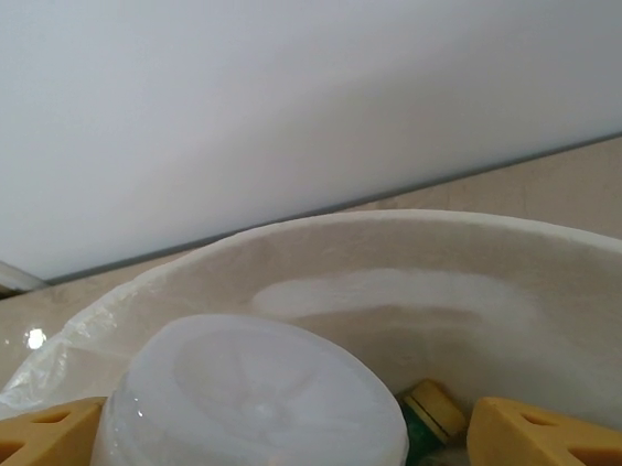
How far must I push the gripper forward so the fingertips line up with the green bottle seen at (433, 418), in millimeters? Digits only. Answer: 93
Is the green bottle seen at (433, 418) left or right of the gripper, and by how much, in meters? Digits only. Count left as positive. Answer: -0.071
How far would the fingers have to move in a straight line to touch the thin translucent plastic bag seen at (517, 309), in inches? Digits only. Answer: 2.7
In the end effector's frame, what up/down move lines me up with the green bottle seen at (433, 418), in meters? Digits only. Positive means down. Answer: 0.098
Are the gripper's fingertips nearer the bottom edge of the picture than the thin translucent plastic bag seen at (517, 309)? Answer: yes
